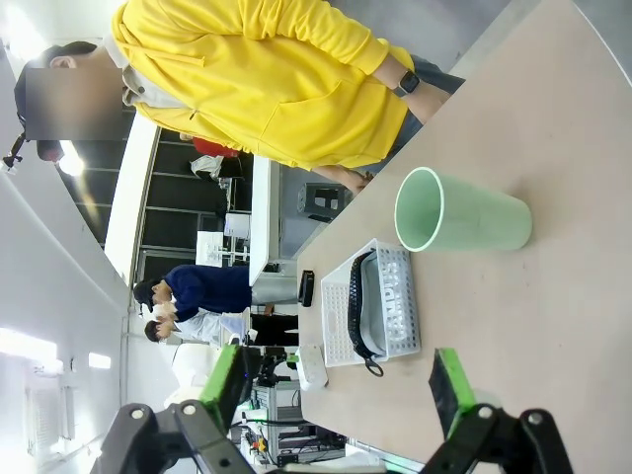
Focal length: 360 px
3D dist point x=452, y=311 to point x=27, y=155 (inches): 119.3
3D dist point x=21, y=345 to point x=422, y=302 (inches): 109.5
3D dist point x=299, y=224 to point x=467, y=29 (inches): 74.6
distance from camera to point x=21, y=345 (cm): 192.4
